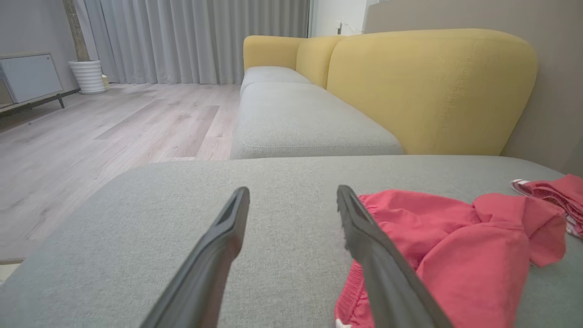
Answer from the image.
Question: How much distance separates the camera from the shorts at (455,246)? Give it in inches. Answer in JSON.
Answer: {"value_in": 9.0}

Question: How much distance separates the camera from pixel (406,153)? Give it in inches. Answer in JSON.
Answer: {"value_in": 31.2}

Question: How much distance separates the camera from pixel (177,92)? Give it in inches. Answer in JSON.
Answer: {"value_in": 114.3}

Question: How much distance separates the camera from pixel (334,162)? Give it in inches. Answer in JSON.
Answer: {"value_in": 19.1}

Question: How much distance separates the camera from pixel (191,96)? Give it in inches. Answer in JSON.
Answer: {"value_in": 106.4}

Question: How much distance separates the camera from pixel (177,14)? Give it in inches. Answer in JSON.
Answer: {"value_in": 119.9}

